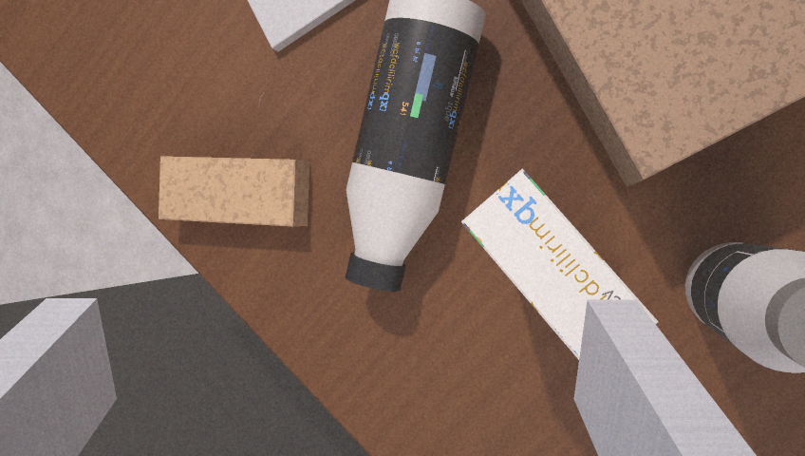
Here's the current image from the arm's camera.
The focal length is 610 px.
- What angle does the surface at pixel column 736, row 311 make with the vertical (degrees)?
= 24
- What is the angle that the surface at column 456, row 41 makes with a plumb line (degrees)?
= 45
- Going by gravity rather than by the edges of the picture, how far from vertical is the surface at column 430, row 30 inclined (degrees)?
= 76
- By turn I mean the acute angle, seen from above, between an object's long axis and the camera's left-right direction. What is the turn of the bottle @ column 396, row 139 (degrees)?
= 76
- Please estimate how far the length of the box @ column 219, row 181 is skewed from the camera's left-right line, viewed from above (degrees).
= 3
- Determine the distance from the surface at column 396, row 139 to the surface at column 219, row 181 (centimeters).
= 12
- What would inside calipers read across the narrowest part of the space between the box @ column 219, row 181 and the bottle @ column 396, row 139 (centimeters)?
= 3
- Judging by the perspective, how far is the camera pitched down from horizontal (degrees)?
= 75
